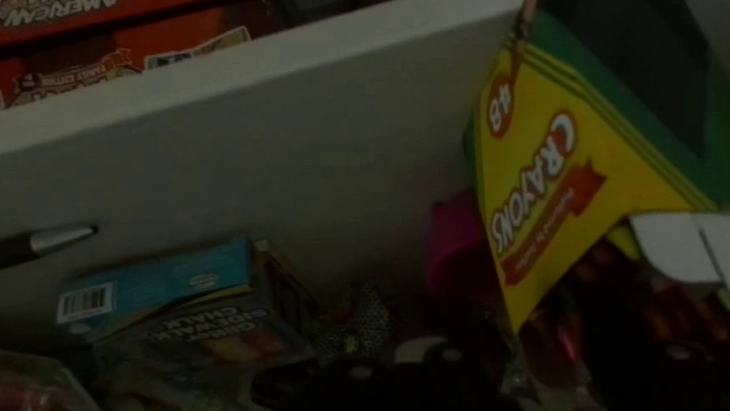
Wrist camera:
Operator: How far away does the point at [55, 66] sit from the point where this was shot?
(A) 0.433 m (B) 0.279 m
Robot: A
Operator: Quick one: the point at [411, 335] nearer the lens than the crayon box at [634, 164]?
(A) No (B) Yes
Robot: A
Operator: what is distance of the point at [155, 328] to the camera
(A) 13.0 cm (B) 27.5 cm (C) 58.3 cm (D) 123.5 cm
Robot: B
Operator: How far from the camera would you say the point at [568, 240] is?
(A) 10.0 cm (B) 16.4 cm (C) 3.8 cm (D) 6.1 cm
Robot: B
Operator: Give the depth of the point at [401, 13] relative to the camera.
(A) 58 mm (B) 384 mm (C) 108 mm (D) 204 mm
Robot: D
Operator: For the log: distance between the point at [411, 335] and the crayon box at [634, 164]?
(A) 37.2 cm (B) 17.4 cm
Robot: B
